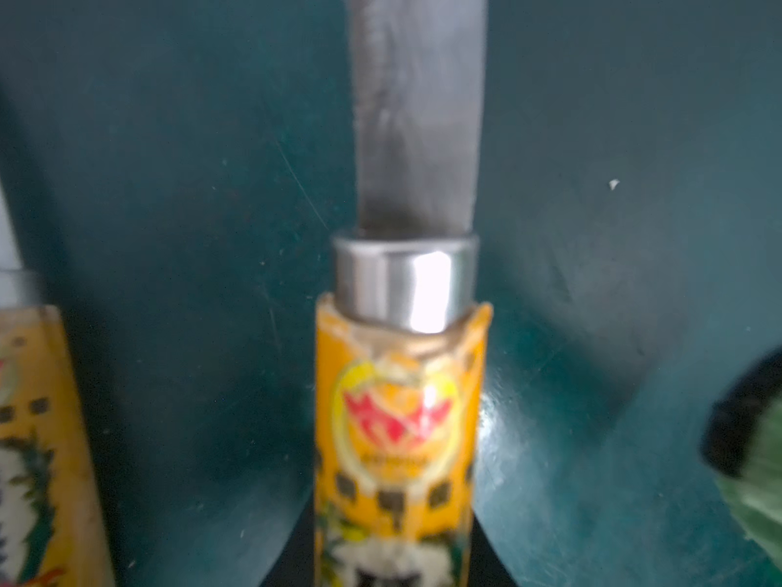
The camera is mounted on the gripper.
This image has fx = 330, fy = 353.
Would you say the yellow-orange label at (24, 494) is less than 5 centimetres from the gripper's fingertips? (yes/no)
No.
